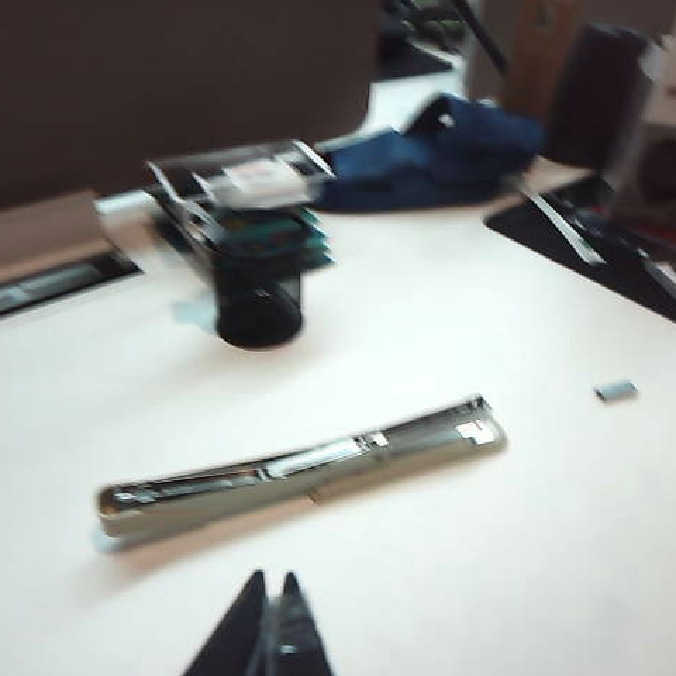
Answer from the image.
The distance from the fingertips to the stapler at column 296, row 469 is 33.6 centimetres.
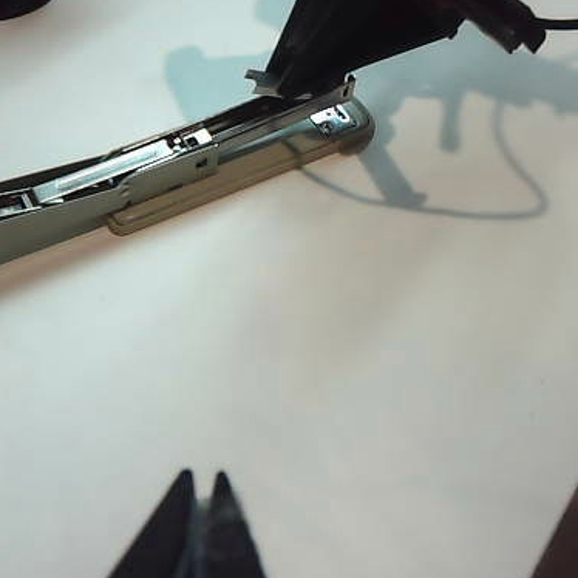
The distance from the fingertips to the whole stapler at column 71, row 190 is 23.5 centimetres.
